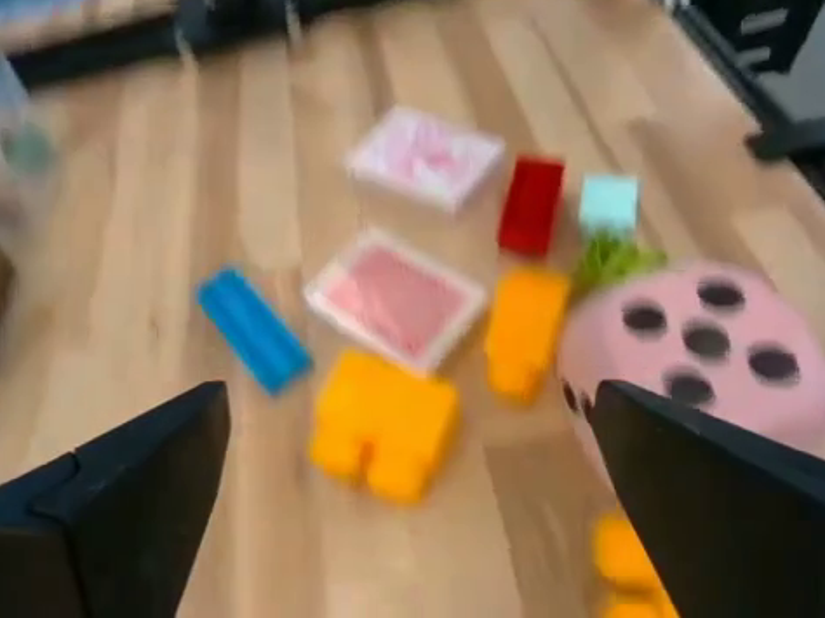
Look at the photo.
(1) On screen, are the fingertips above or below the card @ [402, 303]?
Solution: below
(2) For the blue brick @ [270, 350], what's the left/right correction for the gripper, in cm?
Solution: left: 6.9 cm
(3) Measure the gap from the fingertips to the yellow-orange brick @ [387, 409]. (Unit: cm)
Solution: about 16.8 cm
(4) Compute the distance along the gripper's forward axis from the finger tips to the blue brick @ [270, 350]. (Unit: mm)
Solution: about 208 mm
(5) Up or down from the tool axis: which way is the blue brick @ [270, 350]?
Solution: down
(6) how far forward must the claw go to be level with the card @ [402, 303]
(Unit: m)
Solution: about 0.230 m
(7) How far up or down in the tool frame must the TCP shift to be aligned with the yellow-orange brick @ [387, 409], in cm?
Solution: down: 8.4 cm
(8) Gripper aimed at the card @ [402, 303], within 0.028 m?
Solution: no
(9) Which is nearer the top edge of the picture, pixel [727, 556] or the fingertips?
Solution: the fingertips
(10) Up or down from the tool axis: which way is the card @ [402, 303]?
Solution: down
